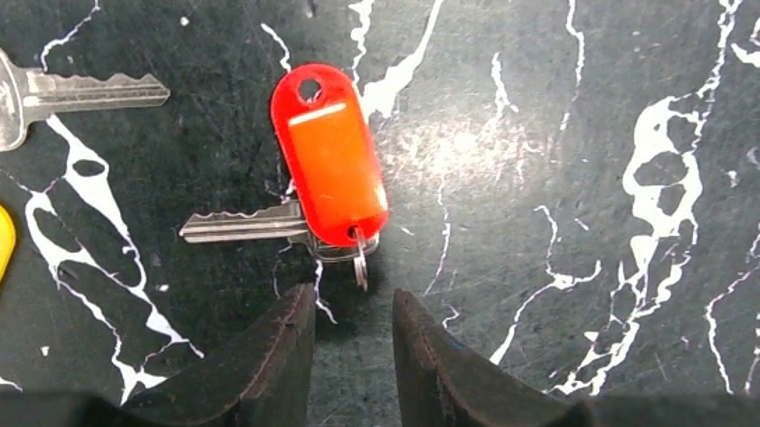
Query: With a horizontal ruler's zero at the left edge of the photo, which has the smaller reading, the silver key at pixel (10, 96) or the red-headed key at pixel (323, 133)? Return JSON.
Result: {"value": "the silver key"}
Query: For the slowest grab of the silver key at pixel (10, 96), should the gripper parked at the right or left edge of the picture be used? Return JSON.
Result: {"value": "right"}
